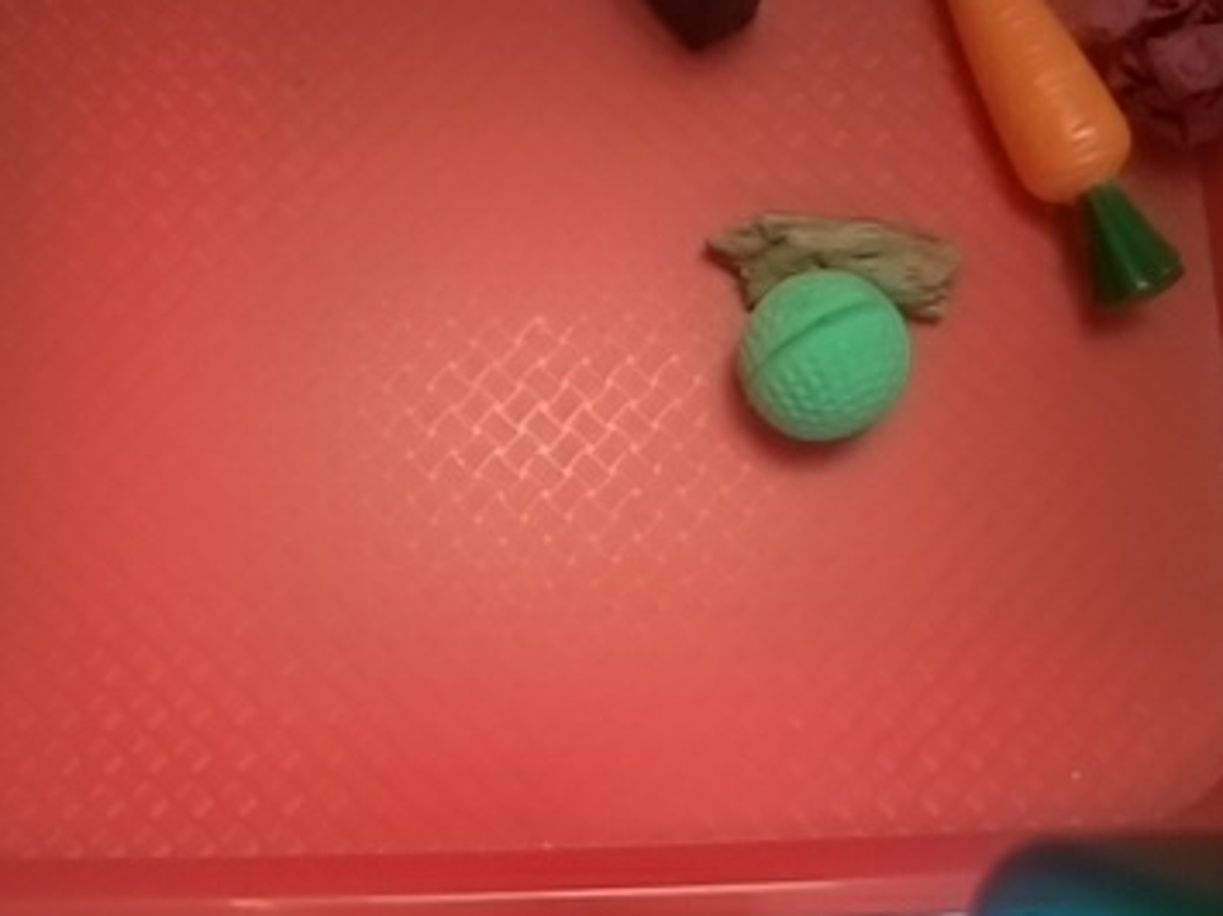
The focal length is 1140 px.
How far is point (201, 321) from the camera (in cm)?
30.0
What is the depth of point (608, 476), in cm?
29.9
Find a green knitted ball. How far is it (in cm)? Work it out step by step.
Position in the image: (828, 356)
Edges: (738, 356), (911, 356)
Span in the image = 911 - 738 = 173 px
Actual span ≈ 4.1 cm
Depth = focal length × actual span / span in the image = 1140 × 4.1 / 173 = 27.0 cm
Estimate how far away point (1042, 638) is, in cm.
29.8
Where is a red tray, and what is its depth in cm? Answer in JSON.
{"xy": [191, 835], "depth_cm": 28.8}
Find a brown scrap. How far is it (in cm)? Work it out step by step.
Position in the image: (845, 259)
Edges: (707, 253), (957, 274)
Span in the image = √((957 - 707)² + (274 - 253)²) = 251 px
Actual span ≈ 6.6 cm
Depth = focal length × actual span / span in the image = 1140 × 6.6 / 251 = 30.0 cm
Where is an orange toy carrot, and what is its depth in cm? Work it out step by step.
Position in the image: (1035, 70)
Edges: (989, 123), (1097, 69)
Span in the image = √((1097 - 989)² + (123 - 69)²) = 121 px
Actual span ≈ 3.0 cm
Depth = focal length × actual span / span in the image = 1140 × 3.0 / 121 = 28.3 cm
